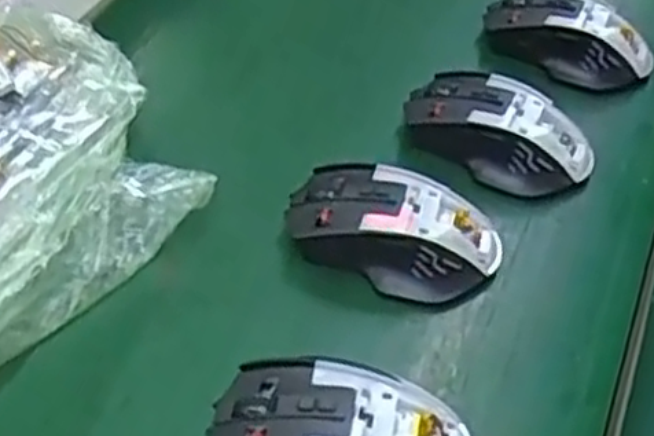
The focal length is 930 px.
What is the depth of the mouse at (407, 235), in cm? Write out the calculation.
Opposite edges: (299, 187), (494, 278)
Physical span ≈ 11.6 cm
Apparent span = sqrt((494 - 299)^2 + (278 - 187)^2) = 215 px
Distance = focal length * physical span / apparent span = 930 * 11.6 / 215 = 50.2 cm
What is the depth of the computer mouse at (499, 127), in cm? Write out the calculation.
Opposite edges: (419, 87), (585, 184)
Physical span ≈ 11.7 cm
Apparent span = sqrt((585 - 419)^2 + (184 - 87)^2) = 192 px
Distance = focal length * physical span / apparent span = 930 * 11.7 / 192 = 56.7 cm
